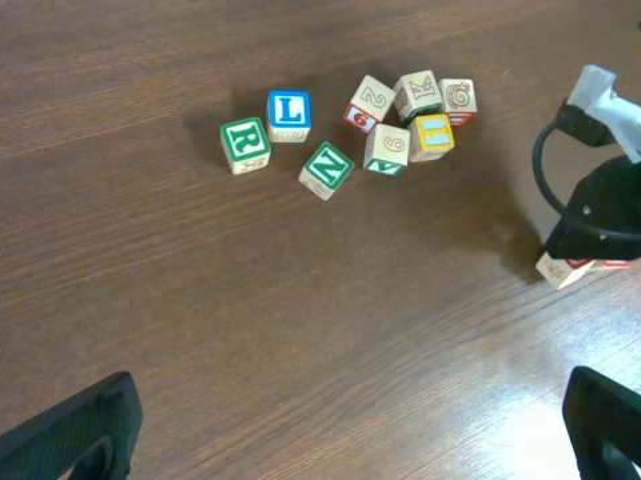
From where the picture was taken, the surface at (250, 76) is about 36.8 cm away.
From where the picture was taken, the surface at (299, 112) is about 33.7 cm away.
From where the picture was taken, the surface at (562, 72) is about 43.1 cm away.
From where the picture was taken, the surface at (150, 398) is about 31.5 cm away.
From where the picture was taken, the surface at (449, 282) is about 36.9 cm away.
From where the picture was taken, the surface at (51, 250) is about 32.0 cm away.
